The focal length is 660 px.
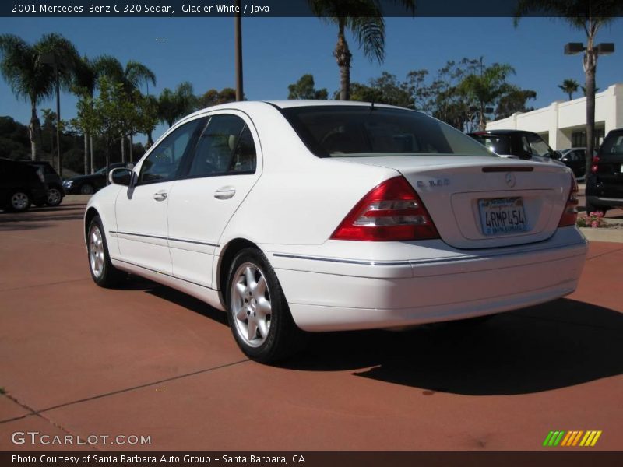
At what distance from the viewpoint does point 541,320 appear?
500 centimetres

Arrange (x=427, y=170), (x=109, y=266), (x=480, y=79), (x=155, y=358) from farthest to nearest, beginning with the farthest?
(x=480, y=79), (x=109, y=266), (x=155, y=358), (x=427, y=170)

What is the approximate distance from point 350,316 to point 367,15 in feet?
46.1

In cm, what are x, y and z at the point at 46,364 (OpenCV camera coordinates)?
(-164, 81, 406)

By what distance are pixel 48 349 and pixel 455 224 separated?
2.82 meters

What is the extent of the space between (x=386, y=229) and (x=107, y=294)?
3.71 meters

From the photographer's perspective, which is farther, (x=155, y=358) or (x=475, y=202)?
(x=155, y=358)

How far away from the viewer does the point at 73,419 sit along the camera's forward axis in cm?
320

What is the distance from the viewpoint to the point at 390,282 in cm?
319

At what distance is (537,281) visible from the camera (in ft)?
12.2

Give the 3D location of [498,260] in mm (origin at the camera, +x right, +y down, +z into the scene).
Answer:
(986, 142, 3473)

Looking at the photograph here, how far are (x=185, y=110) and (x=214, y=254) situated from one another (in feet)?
158

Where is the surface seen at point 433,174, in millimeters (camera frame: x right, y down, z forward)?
(628, -303, 3385)

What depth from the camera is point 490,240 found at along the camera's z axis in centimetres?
353

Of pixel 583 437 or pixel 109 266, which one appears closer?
pixel 583 437

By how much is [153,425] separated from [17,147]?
65.6m

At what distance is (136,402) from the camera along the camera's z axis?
343 cm

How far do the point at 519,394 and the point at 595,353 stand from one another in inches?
38.5

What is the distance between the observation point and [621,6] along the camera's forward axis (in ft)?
56.2

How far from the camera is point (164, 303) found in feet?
18.7

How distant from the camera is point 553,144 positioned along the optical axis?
1826 inches

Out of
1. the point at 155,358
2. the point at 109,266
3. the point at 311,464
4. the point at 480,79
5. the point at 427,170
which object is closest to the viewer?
the point at 311,464

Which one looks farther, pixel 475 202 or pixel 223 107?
pixel 223 107
